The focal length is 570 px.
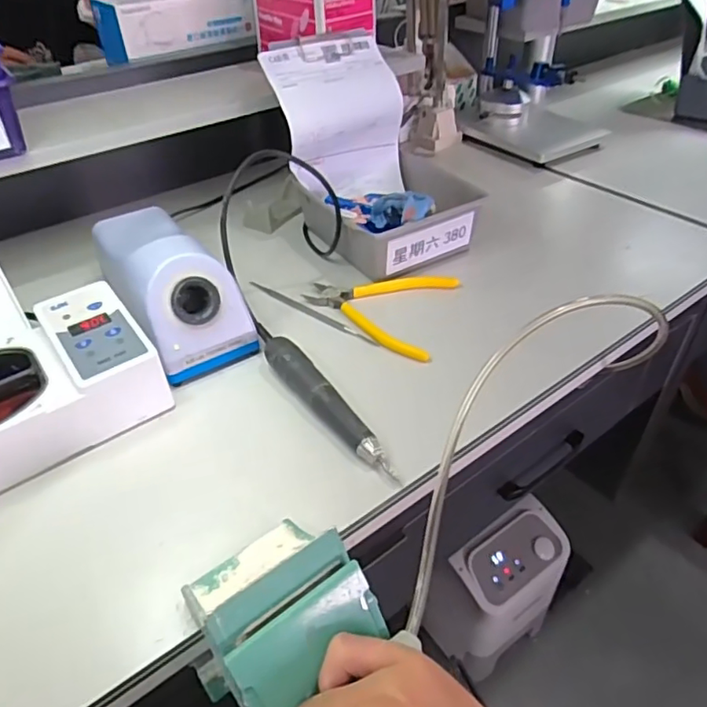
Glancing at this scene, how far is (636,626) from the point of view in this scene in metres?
1.25

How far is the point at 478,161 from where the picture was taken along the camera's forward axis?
2.783 ft

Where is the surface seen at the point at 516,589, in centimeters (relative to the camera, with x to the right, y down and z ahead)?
(26.7, 38.6, 92.5)

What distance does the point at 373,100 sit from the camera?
0.64 metres

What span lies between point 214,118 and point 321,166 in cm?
12.9

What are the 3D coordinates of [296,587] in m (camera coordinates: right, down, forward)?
(-0.028, 0.113, 0.273)

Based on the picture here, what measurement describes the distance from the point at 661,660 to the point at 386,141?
1.25 meters

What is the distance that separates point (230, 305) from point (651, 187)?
0.73 metres

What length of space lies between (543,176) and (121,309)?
2.004ft

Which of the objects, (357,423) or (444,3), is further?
(444,3)

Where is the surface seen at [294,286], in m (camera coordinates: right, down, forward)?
(-0.061, -0.069, 0.580)

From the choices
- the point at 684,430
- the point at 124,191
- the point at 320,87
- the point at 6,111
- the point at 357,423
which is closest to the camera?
the point at 357,423

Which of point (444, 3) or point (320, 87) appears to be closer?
point (320, 87)

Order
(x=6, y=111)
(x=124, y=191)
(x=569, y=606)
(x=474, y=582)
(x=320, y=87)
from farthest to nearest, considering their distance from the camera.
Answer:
1. (x=569, y=606)
2. (x=474, y=582)
3. (x=124, y=191)
4. (x=320, y=87)
5. (x=6, y=111)

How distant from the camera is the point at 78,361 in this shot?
41.2 cm

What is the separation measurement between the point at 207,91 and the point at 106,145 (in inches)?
6.74

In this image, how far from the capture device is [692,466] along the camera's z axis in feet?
4.77

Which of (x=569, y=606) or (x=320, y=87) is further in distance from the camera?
(x=569, y=606)

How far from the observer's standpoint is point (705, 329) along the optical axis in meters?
0.76

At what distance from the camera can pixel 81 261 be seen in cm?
60.3

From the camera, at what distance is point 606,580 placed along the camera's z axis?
1.26 m

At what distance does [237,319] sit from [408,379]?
15.5 centimetres

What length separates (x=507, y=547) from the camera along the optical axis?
94.3 centimetres
